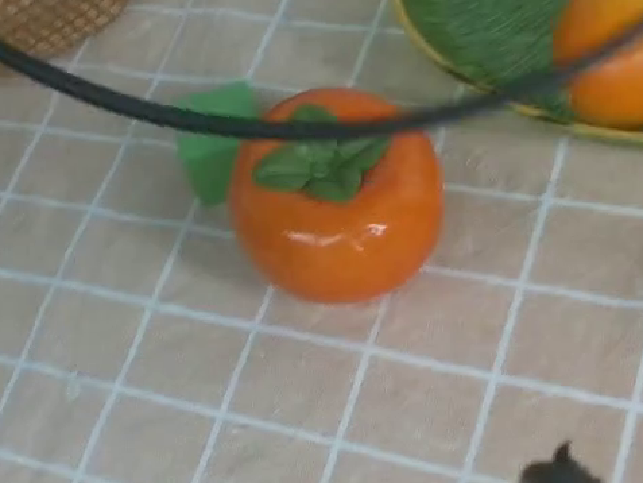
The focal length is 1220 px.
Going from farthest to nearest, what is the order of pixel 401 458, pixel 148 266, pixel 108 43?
pixel 108 43 → pixel 148 266 → pixel 401 458

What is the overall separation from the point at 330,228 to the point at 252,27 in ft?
0.59

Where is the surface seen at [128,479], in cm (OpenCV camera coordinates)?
(-7.6, 9.5, 47.9)

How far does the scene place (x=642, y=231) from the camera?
495 mm

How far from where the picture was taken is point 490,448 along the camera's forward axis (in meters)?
0.46

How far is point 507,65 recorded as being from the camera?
548 millimetres

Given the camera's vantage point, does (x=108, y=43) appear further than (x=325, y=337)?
Yes

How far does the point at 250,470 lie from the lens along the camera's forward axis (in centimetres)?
47.1

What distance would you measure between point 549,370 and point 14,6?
299 millimetres

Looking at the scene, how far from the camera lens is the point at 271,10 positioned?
1.988 ft

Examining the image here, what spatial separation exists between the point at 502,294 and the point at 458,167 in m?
0.07

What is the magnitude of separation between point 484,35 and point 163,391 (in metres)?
0.21

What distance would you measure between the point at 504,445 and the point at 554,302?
0.06 meters

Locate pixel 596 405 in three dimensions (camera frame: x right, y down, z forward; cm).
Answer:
(9.8, 5.9, 45.9)

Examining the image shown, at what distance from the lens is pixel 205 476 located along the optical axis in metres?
0.47

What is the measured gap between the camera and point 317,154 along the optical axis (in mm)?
478

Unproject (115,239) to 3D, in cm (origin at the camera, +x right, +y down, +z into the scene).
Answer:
(-9.3, -0.1, 54.8)

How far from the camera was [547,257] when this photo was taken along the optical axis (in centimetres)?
49.7

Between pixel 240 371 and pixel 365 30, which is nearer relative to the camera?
pixel 240 371

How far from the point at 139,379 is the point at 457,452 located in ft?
0.44

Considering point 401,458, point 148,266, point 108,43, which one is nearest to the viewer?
point 401,458

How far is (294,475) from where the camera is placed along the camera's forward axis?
466 millimetres
